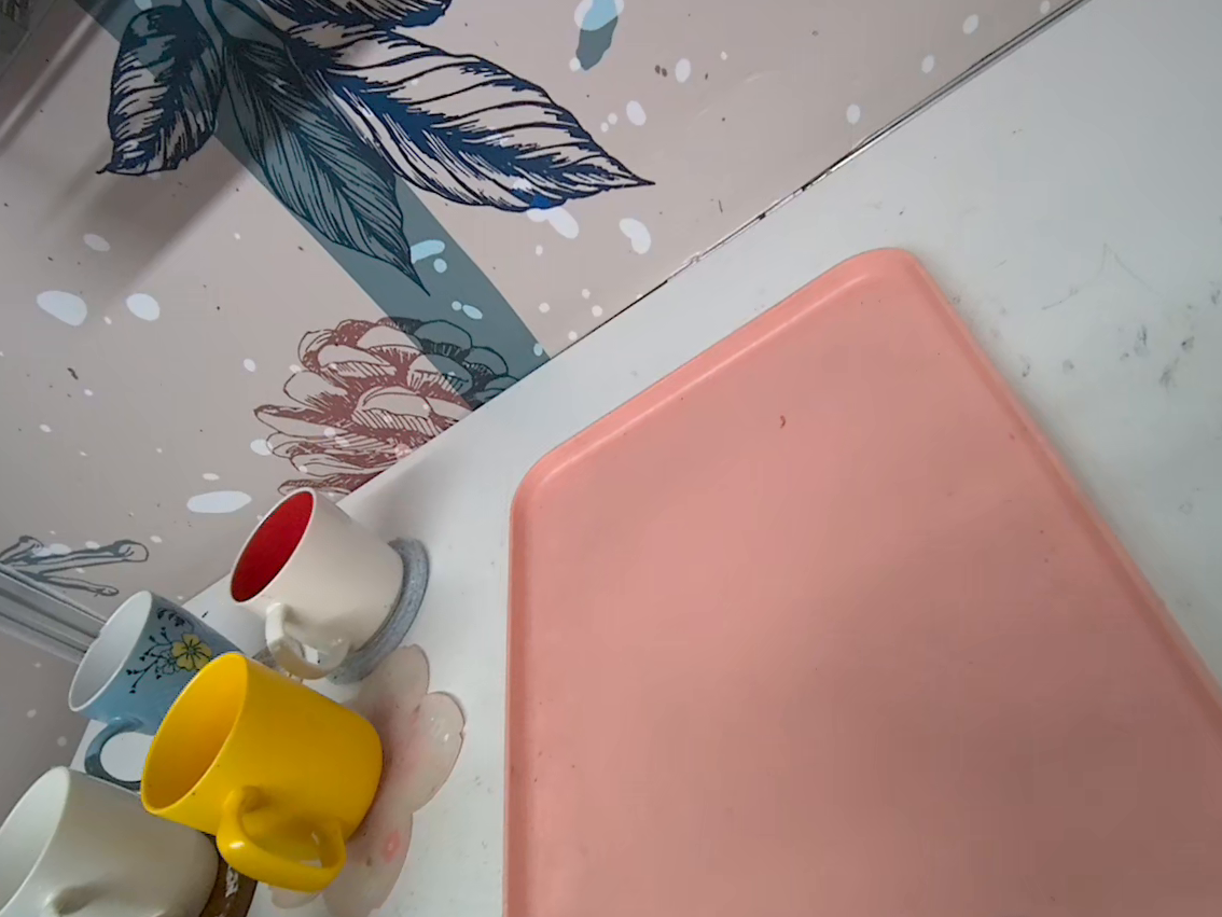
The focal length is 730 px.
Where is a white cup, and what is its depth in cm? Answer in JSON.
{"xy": [314, 571], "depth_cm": 45.5}
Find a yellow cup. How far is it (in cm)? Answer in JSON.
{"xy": [264, 764], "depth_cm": 36.1}
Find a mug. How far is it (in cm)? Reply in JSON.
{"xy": [84, 859], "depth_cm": 38.8}
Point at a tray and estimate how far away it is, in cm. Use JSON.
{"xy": [874, 724], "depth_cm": 27.2}
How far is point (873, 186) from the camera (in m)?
0.443
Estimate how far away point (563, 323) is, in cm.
59.3
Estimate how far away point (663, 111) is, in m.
0.488
